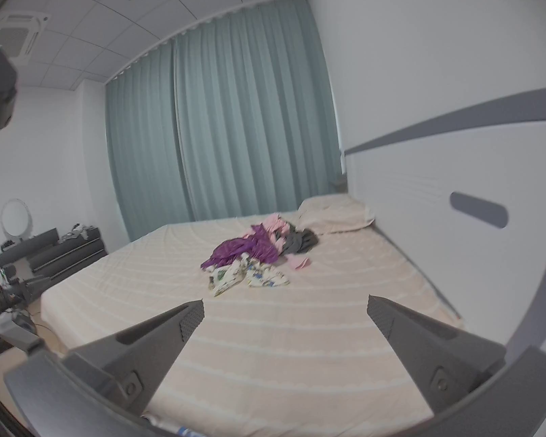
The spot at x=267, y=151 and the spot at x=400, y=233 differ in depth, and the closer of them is the spot at x=400, y=233.
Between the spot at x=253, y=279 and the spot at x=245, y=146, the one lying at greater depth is the spot at x=245, y=146.
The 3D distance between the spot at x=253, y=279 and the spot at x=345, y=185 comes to 121 cm.
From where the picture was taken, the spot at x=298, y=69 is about 142 cm away.
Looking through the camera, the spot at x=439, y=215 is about 34 cm away.
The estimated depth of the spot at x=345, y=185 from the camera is 144 cm.
